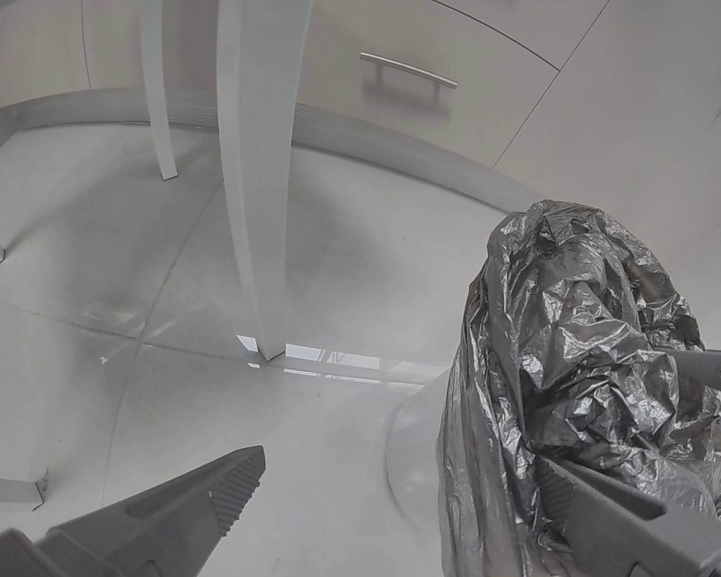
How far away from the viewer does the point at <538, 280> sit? 9.6 centimeters.
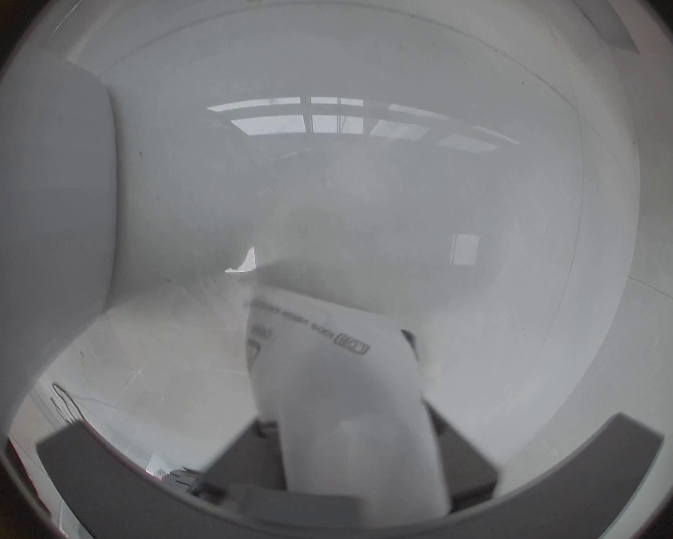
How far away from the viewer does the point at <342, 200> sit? 9.5 centimeters.
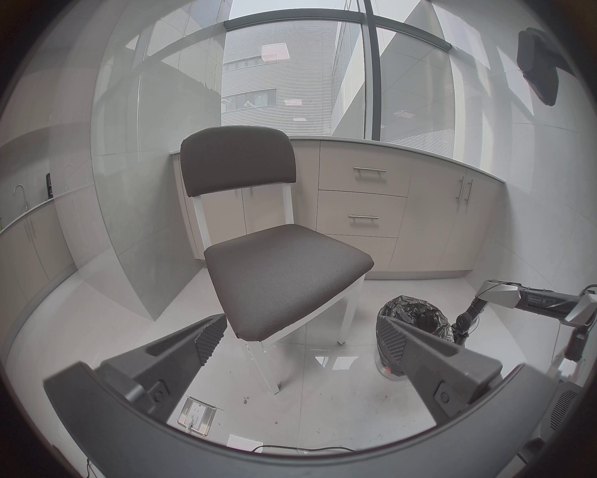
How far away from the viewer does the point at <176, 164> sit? 69.1 centimeters.
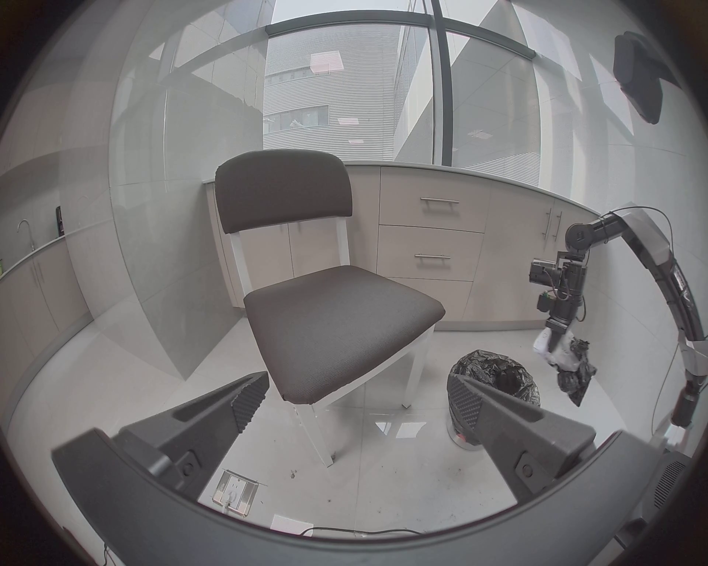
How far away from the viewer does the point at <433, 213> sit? 67.7 centimeters.
